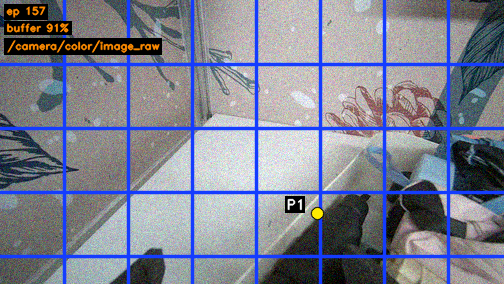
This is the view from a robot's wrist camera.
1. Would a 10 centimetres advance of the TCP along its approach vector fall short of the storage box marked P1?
no
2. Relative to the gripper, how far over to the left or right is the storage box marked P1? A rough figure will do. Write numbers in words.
six centimetres to the right
